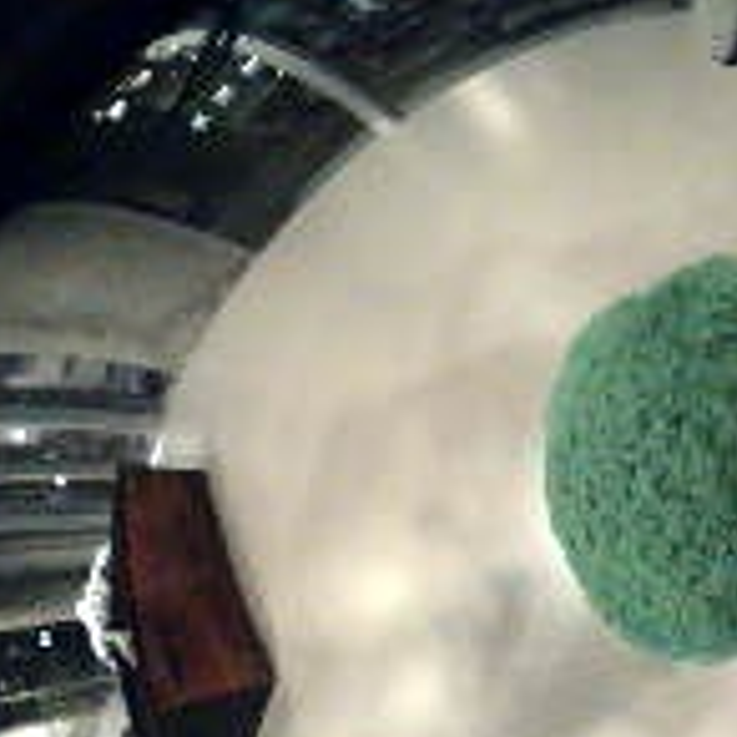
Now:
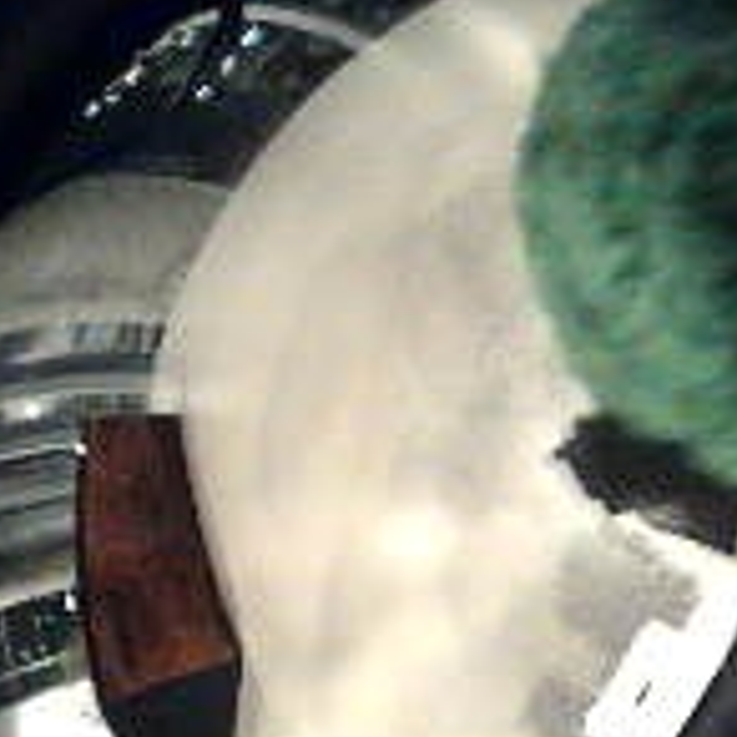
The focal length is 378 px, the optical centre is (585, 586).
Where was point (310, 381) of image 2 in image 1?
[369, 474]
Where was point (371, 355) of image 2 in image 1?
[421, 466]
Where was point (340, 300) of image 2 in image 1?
[392, 419]
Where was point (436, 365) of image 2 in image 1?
[469, 482]
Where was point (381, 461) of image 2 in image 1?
[431, 536]
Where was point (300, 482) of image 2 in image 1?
[361, 544]
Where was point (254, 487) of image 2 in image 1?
[311, 544]
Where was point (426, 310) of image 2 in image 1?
[461, 444]
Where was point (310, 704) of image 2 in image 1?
[352, 710]
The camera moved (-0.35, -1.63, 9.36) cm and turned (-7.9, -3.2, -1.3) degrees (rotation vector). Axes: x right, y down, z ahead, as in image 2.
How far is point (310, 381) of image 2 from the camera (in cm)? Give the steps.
In image 1: (369, 474)
Lens distortion: too large to triangulate
Depth by eye ≈ 14.9 cm
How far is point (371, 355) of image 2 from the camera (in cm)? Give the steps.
In image 1: (421, 466)
Lens distortion: too large to triangulate
Depth by eye ≈ 12.8 cm
